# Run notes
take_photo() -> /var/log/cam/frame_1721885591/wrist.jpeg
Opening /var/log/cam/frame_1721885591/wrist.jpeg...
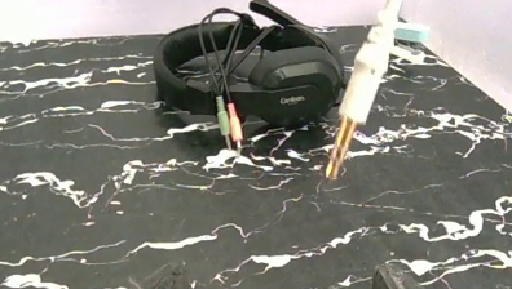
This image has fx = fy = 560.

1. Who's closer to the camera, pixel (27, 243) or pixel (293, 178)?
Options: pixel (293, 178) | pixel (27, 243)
pixel (27, 243)
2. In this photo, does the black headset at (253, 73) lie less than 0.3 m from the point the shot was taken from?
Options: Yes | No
No
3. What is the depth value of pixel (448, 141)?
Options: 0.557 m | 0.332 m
0.557 m
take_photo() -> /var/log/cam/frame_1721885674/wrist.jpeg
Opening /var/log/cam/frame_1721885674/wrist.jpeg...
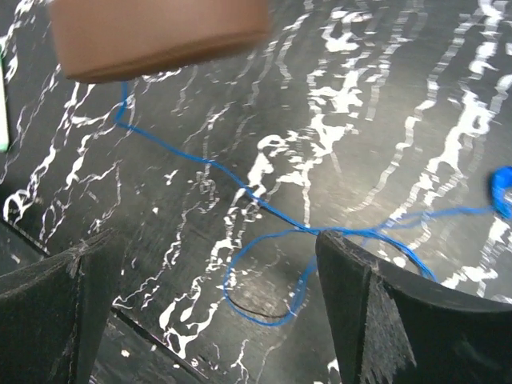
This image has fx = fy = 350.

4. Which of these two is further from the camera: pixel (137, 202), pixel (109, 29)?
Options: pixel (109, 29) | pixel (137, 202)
pixel (137, 202)
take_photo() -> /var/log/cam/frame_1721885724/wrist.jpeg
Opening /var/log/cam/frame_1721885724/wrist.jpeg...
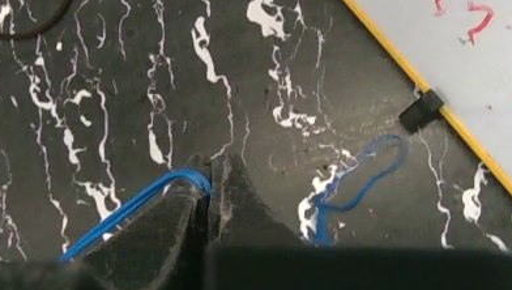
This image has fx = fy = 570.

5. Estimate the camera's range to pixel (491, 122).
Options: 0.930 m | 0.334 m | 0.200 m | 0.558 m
0.334 m
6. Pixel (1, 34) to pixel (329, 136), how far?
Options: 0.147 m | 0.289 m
0.289 m
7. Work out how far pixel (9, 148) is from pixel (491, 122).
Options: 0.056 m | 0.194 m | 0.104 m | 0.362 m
0.362 m
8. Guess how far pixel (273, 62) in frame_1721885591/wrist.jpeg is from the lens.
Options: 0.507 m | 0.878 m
0.507 m
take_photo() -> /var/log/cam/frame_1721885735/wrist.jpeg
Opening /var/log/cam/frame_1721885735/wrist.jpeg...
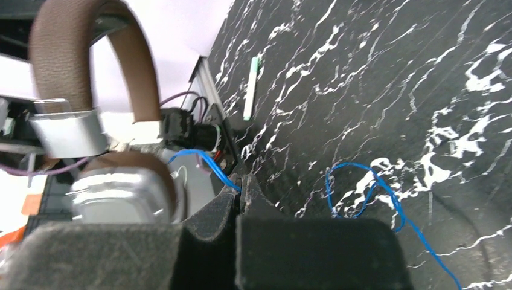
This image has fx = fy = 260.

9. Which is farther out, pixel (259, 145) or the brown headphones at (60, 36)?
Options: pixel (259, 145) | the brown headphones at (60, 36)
pixel (259, 145)
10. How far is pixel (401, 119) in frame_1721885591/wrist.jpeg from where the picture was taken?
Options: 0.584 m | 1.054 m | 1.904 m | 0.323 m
0.584 m
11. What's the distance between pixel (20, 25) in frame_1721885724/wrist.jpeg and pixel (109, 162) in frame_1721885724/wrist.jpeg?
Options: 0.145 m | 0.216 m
0.145 m
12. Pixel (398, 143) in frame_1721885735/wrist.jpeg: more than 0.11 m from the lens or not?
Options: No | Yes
Yes
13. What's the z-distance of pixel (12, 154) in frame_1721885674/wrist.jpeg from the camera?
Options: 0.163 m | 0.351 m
0.351 m
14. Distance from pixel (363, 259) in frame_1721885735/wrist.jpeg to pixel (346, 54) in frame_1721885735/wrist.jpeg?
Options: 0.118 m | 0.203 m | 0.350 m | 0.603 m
0.350 m
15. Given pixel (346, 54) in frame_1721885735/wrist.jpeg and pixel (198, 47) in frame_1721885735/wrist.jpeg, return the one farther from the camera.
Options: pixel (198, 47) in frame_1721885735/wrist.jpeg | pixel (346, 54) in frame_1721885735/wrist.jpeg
pixel (198, 47) in frame_1721885735/wrist.jpeg
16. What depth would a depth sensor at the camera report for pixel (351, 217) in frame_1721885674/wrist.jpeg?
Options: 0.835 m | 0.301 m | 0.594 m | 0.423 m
0.301 m
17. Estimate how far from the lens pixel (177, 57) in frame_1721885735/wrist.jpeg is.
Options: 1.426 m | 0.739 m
0.739 m
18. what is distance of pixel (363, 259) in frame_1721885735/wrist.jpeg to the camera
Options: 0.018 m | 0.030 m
0.030 m
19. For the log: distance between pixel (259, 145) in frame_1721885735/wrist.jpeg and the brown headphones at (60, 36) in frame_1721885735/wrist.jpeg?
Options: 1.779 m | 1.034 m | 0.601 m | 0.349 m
0.349 m
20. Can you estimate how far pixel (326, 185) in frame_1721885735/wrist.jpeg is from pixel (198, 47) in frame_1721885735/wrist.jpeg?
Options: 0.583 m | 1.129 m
0.583 m
